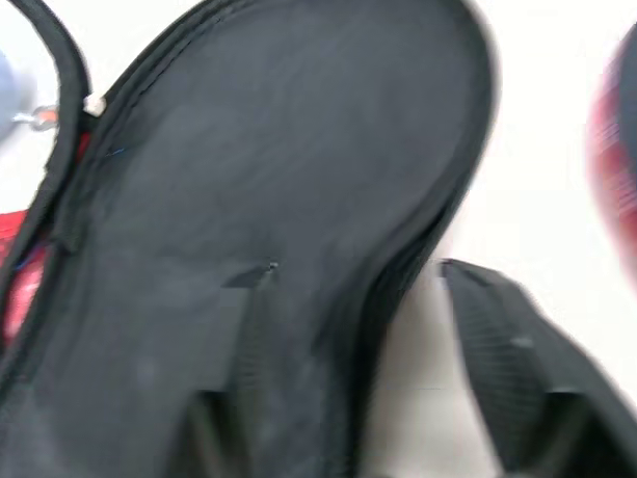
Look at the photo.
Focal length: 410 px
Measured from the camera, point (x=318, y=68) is 18.2 cm away.
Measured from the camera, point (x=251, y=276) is 9.8 cm away.
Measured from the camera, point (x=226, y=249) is 15.6 cm away.
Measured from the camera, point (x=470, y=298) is 8.7 cm away.
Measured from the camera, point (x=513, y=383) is 7.1 cm away.
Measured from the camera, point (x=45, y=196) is 16.8 cm away.
